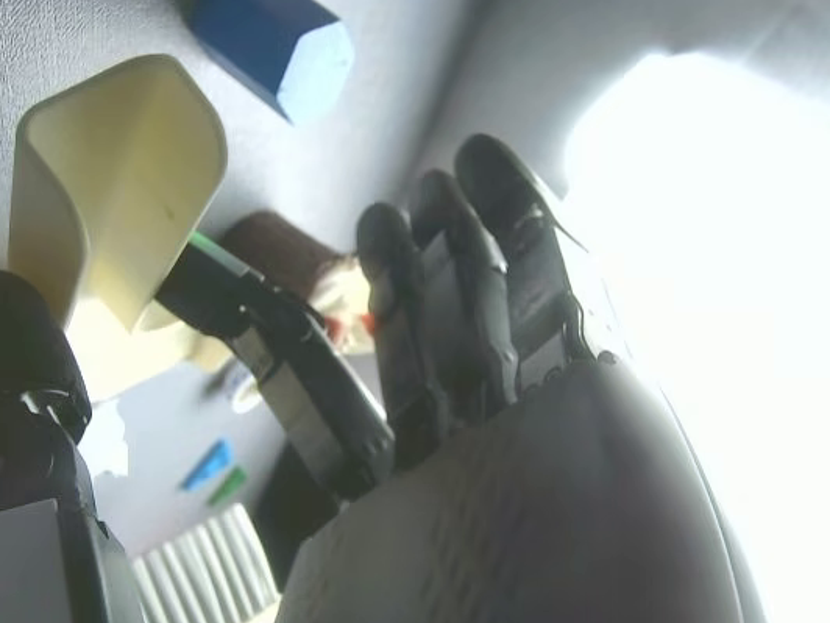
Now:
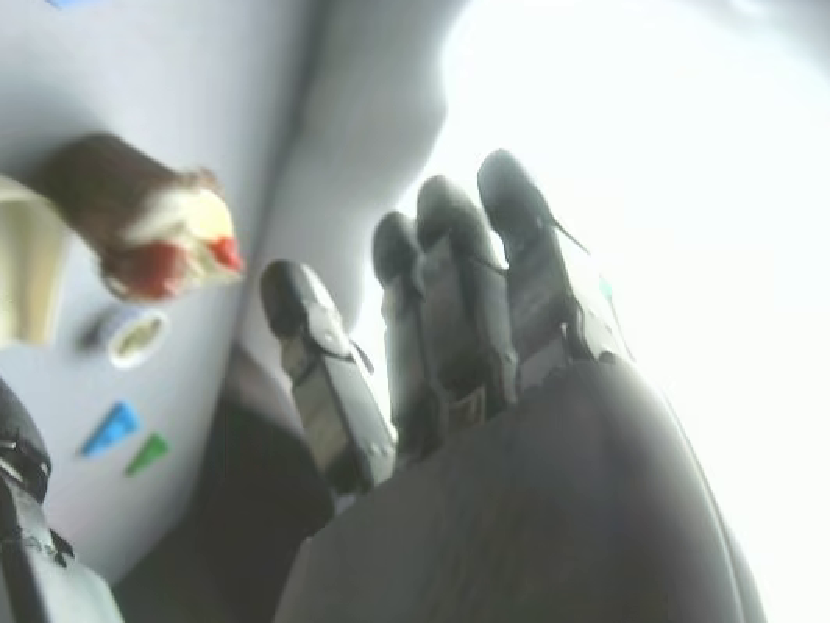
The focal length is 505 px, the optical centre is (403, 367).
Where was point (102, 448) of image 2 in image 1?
[199, 482]
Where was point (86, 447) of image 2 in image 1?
[188, 480]
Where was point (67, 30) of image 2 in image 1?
[264, 129]
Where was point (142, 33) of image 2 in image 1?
[316, 127]
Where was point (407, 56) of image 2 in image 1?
[528, 140]
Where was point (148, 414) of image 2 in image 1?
[239, 452]
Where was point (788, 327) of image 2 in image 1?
out of view
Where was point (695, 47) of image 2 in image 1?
[820, 152]
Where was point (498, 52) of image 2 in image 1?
[620, 142]
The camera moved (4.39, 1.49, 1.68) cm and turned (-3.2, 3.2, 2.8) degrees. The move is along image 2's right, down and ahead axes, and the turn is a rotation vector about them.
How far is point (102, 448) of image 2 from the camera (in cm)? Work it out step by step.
In image 1: (199, 482)
Lens distortion: small
Corrected for the turn = (199, 482) rotated by (3.2, -3.2, -2.8) degrees = (173, 466)
Disparity in x = 173 - 102 = 71 px
Pixels from centre = 173 - 403 = -230 px
Depth = (focal length * move right - pixels from centre * move ahead) / disparity = (505 * 4.39 - (-230) * 1.68) / 71 = (2216.95 - (-386.4)) / 71 = 2603.35 / 71 = 36.7 cm
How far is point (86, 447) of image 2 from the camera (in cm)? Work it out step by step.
In image 1: (188, 480)
Lens distortion: small
Corrected for the turn = (188, 480) rotated by (3.2, -3.2, -2.8) degrees = (162, 464)
Disparity in x = 162 - 86 = 76 px
Pixels from centre = 162 - 403 = -241 px
Depth = (focal length * move right - pixels from centre * move ahead) / disparity = (505 * 4.39 - (-241) * 1.68) / 76 = (2216.95 - (-404.88)) / 76 = 2621.83 / 76 = 34.5 cm
